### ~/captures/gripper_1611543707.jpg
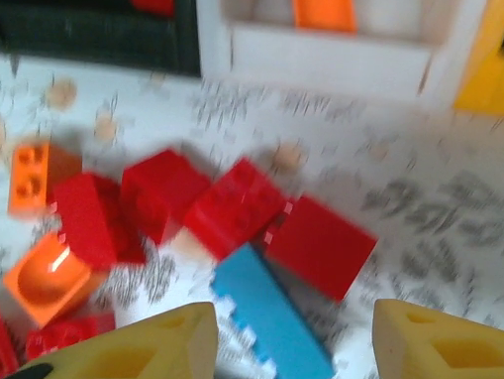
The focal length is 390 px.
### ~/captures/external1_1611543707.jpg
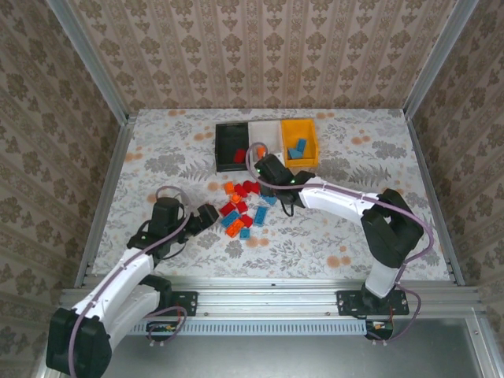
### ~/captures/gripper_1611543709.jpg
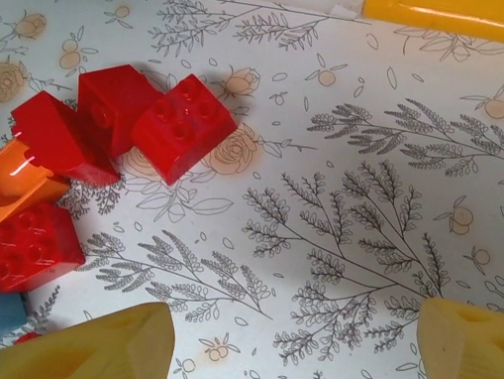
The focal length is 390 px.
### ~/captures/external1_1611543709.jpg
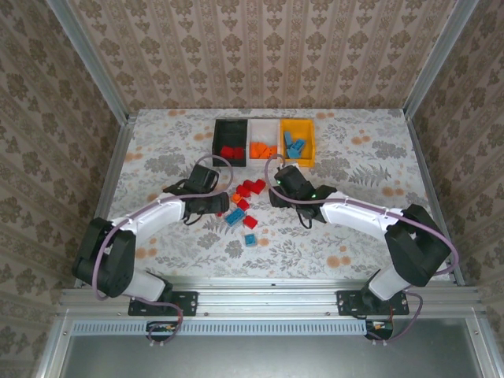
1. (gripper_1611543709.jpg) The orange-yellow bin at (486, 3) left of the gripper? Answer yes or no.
no
